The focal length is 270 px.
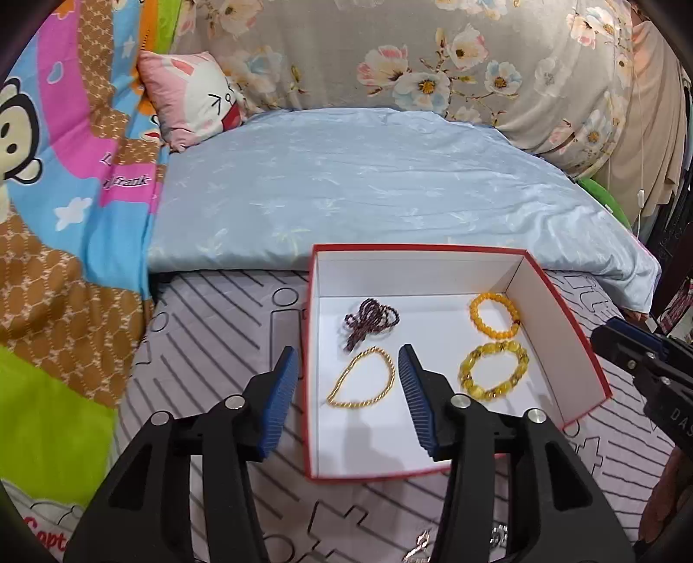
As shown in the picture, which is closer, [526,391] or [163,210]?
[526,391]

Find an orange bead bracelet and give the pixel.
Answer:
(494, 320)

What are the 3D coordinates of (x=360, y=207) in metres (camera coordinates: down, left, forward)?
(-0.095, -0.017, 0.335)

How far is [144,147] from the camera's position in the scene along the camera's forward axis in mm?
374

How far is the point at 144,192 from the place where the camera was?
299 mm

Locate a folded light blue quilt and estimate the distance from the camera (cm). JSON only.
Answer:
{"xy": [368, 186], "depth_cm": 38.8}

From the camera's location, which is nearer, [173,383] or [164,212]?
[173,383]

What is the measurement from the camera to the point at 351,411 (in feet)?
0.604

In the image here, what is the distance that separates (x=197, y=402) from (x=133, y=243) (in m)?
0.215

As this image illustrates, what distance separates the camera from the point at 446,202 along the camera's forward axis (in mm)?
369

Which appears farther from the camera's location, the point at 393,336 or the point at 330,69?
the point at 330,69

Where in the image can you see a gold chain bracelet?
(361, 383)

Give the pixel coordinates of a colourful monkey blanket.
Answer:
(65, 173)

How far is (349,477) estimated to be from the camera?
0.099 m

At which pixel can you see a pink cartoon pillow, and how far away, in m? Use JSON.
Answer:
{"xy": [195, 95], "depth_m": 0.509}

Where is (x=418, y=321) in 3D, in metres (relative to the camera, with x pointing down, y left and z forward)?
(0.039, -0.069, 0.249)

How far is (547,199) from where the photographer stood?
1.529 ft

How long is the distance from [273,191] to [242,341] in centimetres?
22.6

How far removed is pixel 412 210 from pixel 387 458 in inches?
11.58

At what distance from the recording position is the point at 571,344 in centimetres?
17.0

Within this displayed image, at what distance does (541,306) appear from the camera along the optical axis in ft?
0.716

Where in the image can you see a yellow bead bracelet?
(494, 370)

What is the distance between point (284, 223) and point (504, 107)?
1075 mm
